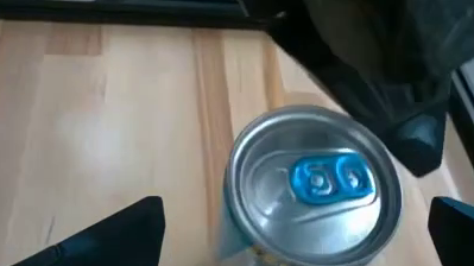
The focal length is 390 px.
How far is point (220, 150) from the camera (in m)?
0.27
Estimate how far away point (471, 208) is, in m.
0.10
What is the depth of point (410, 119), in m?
0.13
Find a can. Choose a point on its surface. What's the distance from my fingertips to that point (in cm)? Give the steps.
Where the fingertips would meet: at (308, 218), depth ≈ 10.9 cm
Can: at (310, 211), depth ≈ 10.7 cm
Forward = object depth − fingertip depth = 10.7 − 10.9 = -0.2 cm
Right of the fingertips ≈ 0.0 cm
Down from the fingertips ≈ -0.2 cm
Distance = √(forward² + right² + down²) = √((-0.2)² + 0.0² + (-0.2)²) = 0.3 cm
